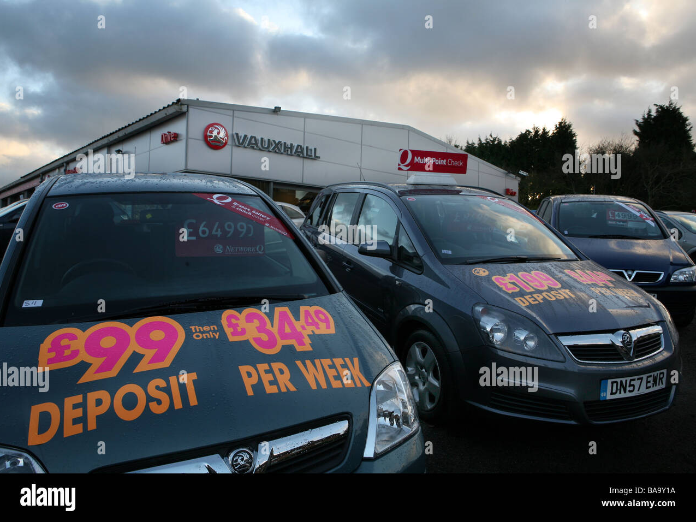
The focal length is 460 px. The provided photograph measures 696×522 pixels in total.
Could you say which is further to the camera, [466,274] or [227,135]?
[227,135]

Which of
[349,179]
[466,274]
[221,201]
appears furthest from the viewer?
[349,179]

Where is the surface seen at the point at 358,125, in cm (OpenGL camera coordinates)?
(57, 704, -2389)

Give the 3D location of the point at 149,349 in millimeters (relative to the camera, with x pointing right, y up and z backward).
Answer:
(-699, -312, -1613)

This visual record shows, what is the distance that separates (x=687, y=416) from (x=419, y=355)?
1980 millimetres

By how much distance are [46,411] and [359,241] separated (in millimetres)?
3108

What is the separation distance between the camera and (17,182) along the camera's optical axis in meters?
47.0

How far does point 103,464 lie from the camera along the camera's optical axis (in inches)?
48.9

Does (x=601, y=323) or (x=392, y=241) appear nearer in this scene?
(x=601, y=323)

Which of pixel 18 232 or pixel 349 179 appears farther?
pixel 349 179

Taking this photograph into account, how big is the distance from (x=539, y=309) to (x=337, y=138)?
21.7m

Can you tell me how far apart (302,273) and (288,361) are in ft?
2.26

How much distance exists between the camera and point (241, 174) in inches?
809

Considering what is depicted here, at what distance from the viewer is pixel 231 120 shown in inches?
782

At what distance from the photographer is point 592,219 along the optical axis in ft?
19.9

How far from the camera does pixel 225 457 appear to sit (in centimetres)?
132

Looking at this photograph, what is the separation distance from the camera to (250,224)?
8.21 feet

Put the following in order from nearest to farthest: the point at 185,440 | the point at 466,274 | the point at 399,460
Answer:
the point at 185,440, the point at 399,460, the point at 466,274

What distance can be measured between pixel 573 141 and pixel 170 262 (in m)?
54.9

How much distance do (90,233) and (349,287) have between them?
2.36 metres

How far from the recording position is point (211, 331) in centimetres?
175

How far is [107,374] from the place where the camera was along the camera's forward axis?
1.48 metres

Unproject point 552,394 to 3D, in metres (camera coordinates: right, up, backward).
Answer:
(1.12, -0.73, -2.52)
